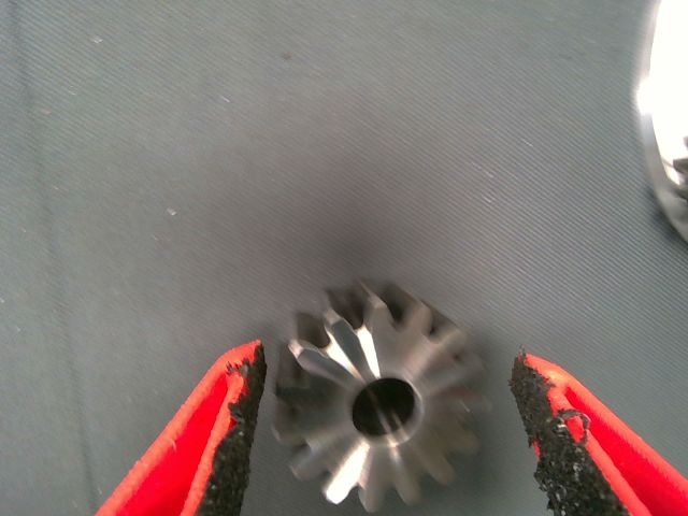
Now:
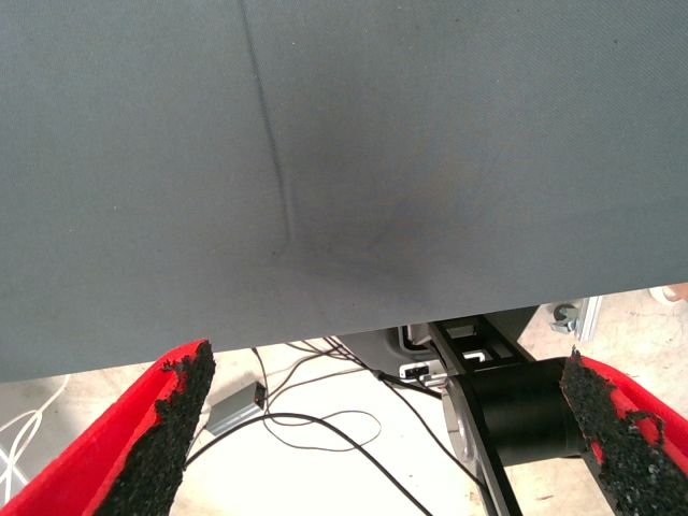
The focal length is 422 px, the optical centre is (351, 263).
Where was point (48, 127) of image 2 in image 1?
out of view
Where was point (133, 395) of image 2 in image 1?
on the gripper
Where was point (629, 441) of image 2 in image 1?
on the gripper
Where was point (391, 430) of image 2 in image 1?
out of view
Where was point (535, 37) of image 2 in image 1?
[508, 498]
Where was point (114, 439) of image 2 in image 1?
on the gripper
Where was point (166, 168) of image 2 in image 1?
out of view
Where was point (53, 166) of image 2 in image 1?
out of view
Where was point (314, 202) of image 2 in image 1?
out of view
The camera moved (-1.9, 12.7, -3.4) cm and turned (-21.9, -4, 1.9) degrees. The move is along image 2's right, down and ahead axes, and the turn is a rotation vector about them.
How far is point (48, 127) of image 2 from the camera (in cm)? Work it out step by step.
In image 1: out of view, so can't triangulate
Estimated depth ≈ 19.3 cm
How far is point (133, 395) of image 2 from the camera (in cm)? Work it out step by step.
In image 1: it moves with the camera, so can't triangulate
Estimated depth ≈ 7.2 cm
